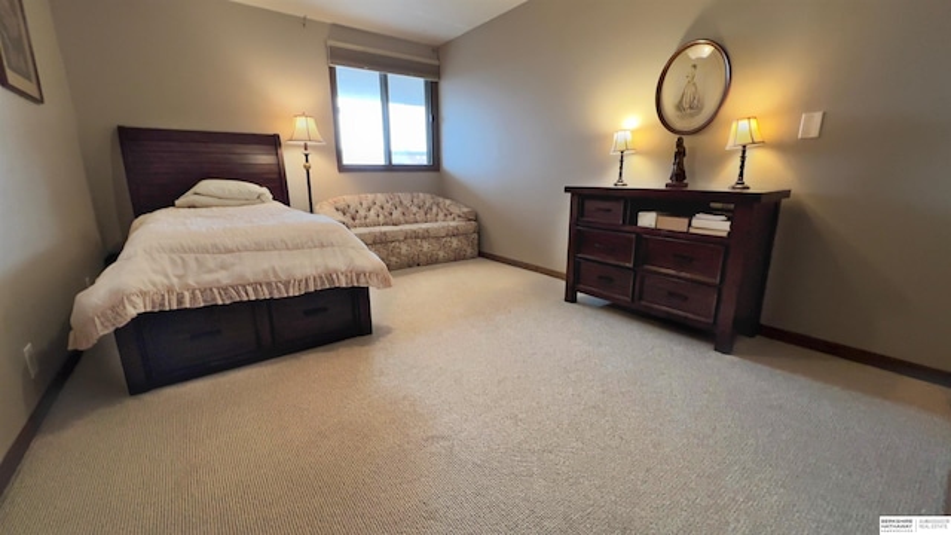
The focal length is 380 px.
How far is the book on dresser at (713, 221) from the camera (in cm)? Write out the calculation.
Endpoints: (691, 219), (730, 224)
Physical span ~ 22.8 cm
Span in pixels = sqrt((730 - 691)**2 + (224 - 219)**2) = 39 px
Depth = focal length * physical span / span in pixels = 380 * 22.8 / 39 = 222.2 cm
